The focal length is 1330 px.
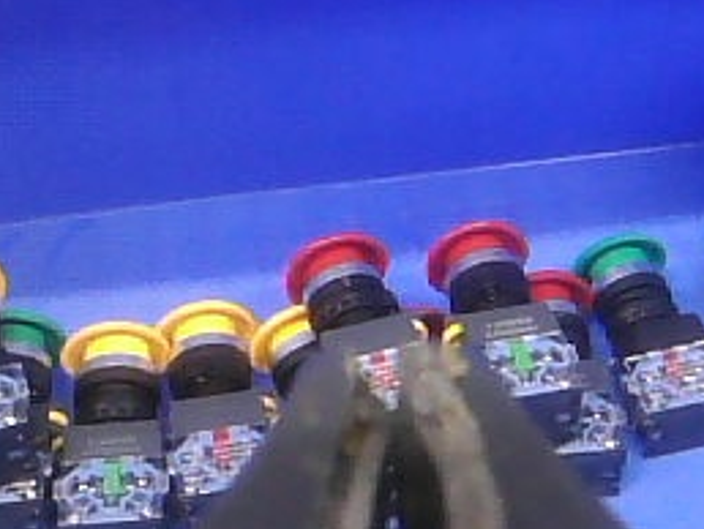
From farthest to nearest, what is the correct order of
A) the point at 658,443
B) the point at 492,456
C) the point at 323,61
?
the point at 323,61 > the point at 658,443 > the point at 492,456

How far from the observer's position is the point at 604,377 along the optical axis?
0.467 meters

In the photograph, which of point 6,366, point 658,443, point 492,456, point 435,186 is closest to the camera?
point 492,456

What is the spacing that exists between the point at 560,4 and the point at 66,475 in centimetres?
25.6

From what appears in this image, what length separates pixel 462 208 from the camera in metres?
0.564

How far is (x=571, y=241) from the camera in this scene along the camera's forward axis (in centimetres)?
55.0

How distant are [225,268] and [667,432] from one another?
0.185 meters

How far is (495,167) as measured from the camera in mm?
579

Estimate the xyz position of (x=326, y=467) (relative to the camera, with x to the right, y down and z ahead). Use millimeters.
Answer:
(-2, 15, 100)

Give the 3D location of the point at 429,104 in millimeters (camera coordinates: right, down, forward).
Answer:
(32, -66, 549)

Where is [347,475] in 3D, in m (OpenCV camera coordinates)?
(0.000, 0.015, 0.100)

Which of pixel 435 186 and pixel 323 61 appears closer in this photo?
pixel 323 61

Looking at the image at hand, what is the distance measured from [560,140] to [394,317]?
16.2cm

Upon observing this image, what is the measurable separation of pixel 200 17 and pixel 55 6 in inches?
2.08

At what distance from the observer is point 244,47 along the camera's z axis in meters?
0.513

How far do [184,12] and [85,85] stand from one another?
5.0cm

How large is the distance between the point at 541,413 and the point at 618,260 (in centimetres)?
9.0

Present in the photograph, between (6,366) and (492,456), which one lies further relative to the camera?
(6,366)

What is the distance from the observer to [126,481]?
17.34 inches

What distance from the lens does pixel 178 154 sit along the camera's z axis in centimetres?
54.6

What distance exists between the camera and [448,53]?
0.531m

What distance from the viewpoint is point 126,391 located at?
0.467 meters

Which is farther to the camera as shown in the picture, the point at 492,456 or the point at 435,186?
the point at 435,186
